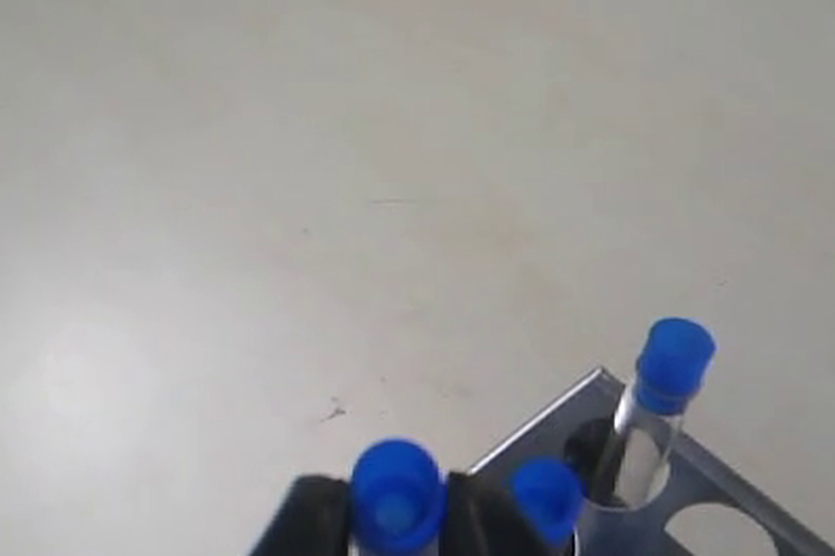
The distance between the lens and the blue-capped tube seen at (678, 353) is seven inches.
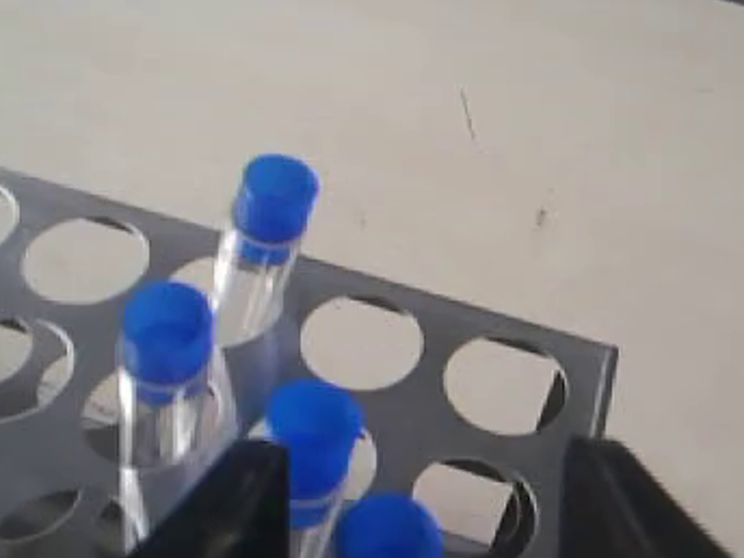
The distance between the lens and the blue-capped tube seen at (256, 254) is six inches.
